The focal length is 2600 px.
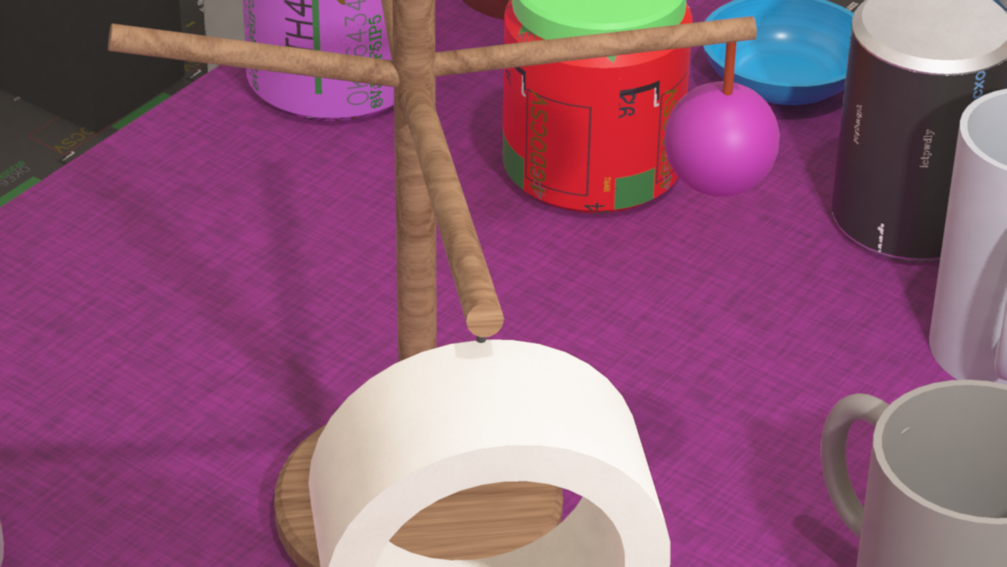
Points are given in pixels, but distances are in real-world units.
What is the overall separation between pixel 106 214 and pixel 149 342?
3.97 inches

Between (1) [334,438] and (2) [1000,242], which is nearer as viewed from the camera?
(1) [334,438]

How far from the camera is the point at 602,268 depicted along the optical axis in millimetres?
1192

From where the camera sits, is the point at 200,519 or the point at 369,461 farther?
the point at 200,519

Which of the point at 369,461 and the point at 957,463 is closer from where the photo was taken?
the point at 369,461

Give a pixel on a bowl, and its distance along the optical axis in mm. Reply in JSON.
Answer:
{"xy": [788, 49], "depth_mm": 1334}

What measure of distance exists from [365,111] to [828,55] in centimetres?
24.1

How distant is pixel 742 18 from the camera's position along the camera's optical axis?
36.83 inches

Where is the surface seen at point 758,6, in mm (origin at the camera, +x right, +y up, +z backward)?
(131, 142, -1335)

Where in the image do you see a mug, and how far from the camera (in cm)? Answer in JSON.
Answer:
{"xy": [936, 463], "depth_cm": 99.7}

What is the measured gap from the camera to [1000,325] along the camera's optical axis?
1.102m

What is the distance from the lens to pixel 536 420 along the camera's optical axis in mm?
748

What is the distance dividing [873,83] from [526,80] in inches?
6.25

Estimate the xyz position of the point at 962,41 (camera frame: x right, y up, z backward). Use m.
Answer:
(0.202, 0.107, -1.145)

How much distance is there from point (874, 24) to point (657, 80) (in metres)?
0.102

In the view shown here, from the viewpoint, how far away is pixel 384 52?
1.265m

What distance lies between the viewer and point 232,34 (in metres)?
2.902

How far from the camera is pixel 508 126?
1223 mm

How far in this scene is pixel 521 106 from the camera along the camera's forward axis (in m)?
1.204
